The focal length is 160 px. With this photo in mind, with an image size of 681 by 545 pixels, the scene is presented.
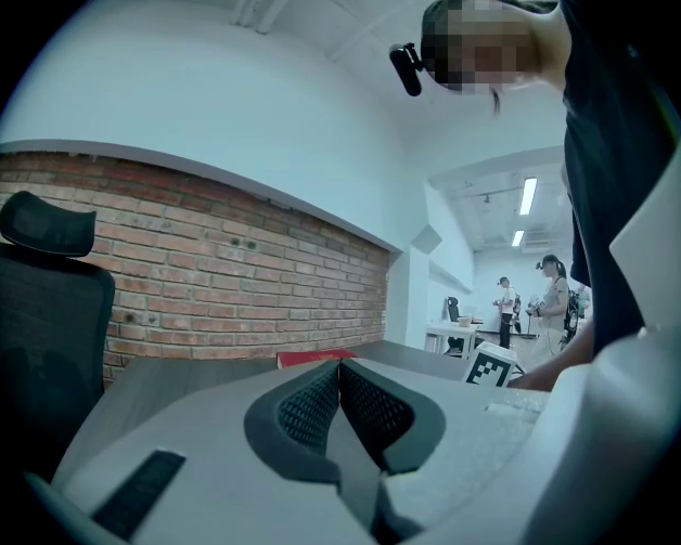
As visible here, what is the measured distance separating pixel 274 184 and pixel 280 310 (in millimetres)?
572

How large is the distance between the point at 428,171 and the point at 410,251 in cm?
83.4

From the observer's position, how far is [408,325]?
1188 millimetres

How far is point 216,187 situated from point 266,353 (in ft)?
2.585

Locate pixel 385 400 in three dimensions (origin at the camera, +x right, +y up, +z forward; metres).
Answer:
(0.022, -0.061, 0.065)

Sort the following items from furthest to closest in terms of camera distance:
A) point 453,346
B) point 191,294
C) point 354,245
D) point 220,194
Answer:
point 453,346
point 354,245
point 220,194
point 191,294

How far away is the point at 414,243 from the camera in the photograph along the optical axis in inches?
51.18

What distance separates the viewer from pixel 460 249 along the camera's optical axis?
3.077 m

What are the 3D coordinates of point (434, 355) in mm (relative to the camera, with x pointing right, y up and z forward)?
(493, -439, 734)

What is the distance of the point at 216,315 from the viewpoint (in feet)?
1.844

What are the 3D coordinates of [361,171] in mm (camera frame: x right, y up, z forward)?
(142, 681, 997)

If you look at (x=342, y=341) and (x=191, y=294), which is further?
(x=342, y=341)

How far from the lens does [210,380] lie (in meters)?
0.326

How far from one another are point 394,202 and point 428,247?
55.5 centimetres

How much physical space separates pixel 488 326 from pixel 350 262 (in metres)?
5.478

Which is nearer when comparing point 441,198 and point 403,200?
point 403,200

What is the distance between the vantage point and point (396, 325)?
4.051 ft

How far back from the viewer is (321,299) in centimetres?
91.1

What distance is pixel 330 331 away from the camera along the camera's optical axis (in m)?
0.935

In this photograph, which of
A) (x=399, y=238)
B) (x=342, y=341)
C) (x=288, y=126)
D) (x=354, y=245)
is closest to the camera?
(x=288, y=126)

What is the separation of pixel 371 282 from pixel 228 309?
93.8 cm

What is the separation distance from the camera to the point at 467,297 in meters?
4.301

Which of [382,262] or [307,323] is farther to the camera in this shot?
[382,262]
